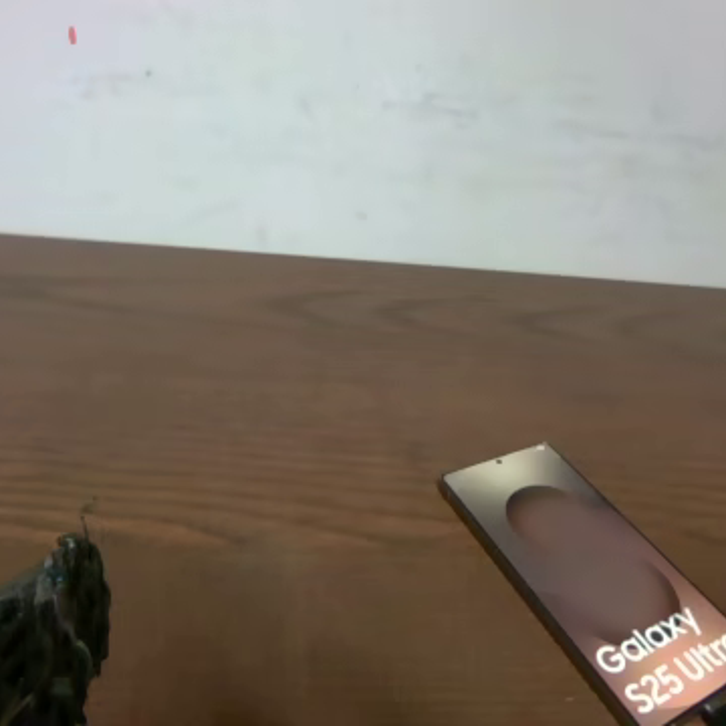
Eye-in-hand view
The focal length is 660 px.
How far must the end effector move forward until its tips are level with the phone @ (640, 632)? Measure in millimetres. 136
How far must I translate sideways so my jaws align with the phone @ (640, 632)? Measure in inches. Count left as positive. -3.5
